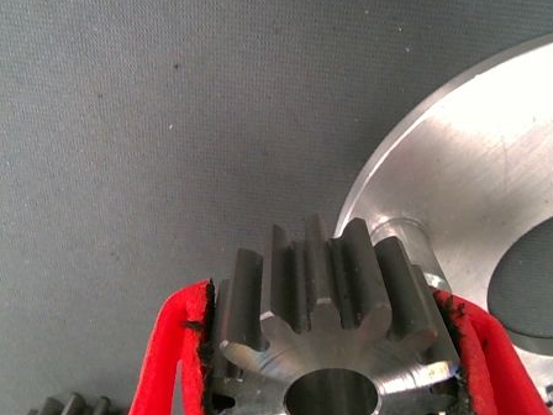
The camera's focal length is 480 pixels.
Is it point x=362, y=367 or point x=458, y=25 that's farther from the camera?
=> point x=458, y=25
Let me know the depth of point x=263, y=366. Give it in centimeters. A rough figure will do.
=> ~8 centimetres
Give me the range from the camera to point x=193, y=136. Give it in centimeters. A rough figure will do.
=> ~12 centimetres
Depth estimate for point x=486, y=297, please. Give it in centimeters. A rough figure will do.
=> ~14 centimetres
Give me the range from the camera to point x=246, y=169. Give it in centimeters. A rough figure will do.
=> ~12 centimetres
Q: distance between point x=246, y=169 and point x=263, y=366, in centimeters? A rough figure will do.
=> ~6 centimetres
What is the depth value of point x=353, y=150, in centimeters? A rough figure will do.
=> ~12 centimetres
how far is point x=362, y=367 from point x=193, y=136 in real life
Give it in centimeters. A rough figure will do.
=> ~7 centimetres
